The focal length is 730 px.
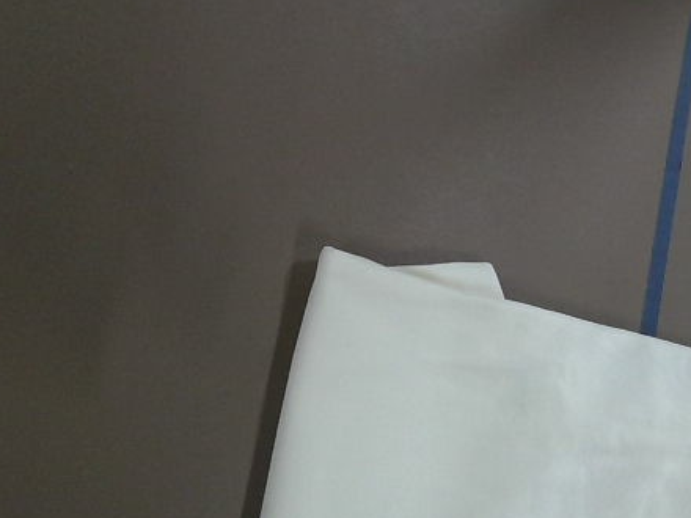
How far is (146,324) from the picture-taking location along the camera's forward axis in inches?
10.02

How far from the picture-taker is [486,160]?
31.7cm

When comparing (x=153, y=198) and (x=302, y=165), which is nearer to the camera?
(x=153, y=198)

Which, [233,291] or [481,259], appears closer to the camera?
[233,291]

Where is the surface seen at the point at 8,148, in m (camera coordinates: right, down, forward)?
(-0.109, -0.036, 0.249)

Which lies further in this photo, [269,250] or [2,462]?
[269,250]

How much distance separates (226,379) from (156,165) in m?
0.08

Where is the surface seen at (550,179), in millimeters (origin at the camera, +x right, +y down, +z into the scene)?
(93, -36, 328)

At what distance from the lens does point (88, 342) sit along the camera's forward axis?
24.7 centimetres

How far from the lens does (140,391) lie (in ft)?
0.82

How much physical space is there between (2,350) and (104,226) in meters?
0.05

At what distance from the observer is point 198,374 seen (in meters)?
0.26

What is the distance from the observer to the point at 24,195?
248 mm

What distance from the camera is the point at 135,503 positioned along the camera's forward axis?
0.797ft

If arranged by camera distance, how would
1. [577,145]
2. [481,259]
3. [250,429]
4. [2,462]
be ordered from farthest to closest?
1. [577,145]
2. [481,259]
3. [250,429]
4. [2,462]

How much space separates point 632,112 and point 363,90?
0.14 meters

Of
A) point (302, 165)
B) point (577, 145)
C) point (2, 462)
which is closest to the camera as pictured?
point (2, 462)

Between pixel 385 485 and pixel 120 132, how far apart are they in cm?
16.0

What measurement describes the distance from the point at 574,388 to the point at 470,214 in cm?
9.0

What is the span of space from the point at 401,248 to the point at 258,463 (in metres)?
0.10

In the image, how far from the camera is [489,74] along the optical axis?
325 mm

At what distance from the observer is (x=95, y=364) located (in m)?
0.25

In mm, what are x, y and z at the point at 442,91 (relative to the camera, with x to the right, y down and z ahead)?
(41, -72, 314)
